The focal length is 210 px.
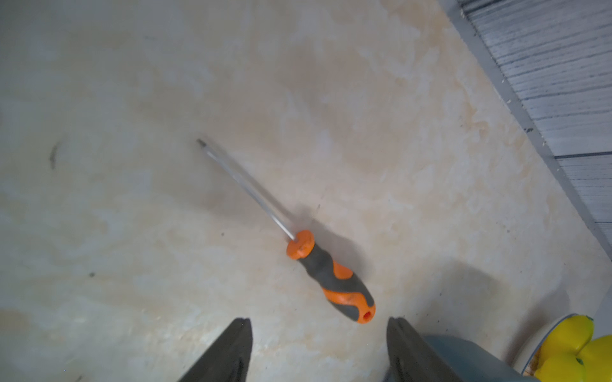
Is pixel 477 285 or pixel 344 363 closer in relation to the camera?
pixel 344 363

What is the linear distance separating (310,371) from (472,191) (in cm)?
20.5

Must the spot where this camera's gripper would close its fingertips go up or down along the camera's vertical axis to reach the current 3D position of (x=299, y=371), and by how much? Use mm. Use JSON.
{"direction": "down", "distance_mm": 73}

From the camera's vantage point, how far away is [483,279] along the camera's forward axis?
23.9 centimetres

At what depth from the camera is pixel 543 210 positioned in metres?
0.260

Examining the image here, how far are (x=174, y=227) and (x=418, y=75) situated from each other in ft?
0.582

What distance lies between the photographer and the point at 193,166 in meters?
0.108

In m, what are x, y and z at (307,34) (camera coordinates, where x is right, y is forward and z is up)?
(-0.003, 0.115, 0.085)

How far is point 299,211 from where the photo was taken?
13.6cm

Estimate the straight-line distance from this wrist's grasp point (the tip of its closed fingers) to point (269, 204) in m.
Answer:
0.064

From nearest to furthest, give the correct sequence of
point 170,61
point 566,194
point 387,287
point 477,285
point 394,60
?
point 170,61 < point 394,60 < point 387,287 < point 477,285 < point 566,194

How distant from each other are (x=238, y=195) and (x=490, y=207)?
0.241m

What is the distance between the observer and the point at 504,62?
0.570 feet

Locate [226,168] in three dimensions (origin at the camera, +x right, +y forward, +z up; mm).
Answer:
(-45, 112, 16)

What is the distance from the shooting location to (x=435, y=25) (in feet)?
0.478

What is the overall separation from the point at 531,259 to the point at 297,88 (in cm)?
35.1

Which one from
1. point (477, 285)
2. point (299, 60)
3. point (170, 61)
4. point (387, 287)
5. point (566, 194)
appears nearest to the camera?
point (170, 61)

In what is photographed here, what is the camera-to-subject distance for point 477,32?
0.160 m

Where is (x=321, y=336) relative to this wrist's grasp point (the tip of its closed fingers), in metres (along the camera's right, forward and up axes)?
(0.007, 0.071, -0.047)

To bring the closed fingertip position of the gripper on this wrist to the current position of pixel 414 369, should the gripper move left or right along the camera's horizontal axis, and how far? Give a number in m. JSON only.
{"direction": "right", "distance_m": 0.032}

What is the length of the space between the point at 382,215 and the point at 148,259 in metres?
0.148

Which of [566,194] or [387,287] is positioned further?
[566,194]

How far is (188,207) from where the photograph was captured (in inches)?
4.38

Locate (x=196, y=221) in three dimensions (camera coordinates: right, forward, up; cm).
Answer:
(-6.2, 11.4, -1.0)

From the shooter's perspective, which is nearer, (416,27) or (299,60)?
(299,60)

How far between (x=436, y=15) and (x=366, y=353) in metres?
0.251

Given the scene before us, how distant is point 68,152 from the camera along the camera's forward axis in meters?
0.089
